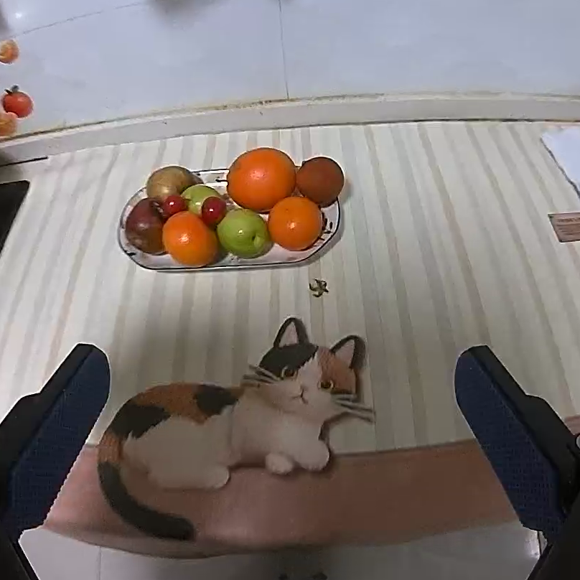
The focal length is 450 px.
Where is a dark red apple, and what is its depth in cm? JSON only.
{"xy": [144, 226], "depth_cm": 49.1}
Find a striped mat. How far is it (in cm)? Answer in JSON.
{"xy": [464, 269], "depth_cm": 48.9}
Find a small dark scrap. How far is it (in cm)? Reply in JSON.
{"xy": [320, 287], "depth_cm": 49.2}
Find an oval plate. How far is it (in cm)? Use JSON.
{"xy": [331, 233], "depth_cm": 50.6}
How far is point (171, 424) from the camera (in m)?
0.401
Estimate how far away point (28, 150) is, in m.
0.686
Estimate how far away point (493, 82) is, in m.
0.618
